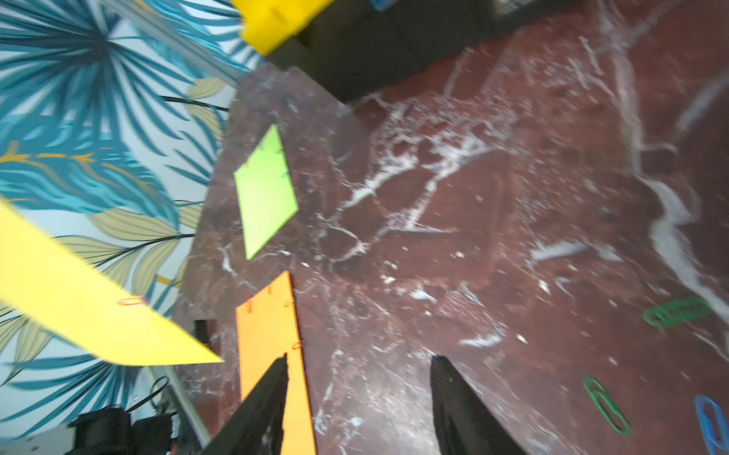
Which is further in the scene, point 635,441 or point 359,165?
point 359,165

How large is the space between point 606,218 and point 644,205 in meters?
0.020

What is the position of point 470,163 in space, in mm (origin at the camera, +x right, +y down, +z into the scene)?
(109, -55, 248)

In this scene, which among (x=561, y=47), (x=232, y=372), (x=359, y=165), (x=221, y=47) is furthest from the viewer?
(x=221, y=47)

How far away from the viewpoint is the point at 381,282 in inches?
11.10

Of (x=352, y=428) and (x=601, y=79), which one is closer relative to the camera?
(x=601, y=79)

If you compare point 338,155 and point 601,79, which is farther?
point 338,155

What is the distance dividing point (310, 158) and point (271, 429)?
14.94 inches

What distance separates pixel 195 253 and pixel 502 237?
678mm

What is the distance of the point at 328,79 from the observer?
332 millimetres

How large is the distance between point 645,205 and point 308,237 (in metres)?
0.336

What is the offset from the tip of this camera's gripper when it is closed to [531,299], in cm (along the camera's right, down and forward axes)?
(13.2, 0.3, 10.0)

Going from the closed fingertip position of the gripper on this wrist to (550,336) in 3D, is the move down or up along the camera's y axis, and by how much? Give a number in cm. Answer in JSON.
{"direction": "down", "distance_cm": 2.5}

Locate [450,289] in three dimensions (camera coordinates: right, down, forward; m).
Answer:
(0.085, 0.056, 0.234)

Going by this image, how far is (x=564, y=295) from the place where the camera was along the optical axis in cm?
18.4

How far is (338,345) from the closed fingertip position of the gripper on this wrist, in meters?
0.221

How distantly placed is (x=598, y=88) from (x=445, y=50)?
5.67 inches

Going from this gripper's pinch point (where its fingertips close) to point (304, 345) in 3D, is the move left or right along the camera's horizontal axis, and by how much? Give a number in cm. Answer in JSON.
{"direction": "left", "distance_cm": 7.1}

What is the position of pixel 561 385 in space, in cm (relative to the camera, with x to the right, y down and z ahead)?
(13.9, 10.3, 17.4)

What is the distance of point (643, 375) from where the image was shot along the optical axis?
0.153 m

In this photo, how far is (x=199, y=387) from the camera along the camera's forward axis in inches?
18.88

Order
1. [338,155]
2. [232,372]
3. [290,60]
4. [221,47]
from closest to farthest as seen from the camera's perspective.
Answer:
1. [290,60]
2. [338,155]
3. [232,372]
4. [221,47]

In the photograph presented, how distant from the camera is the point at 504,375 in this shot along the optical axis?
19.5cm

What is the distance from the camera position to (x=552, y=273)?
191 millimetres

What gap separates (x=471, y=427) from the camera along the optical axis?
64 millimetres

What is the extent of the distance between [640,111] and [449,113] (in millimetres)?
143

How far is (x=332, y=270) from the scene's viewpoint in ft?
1.090
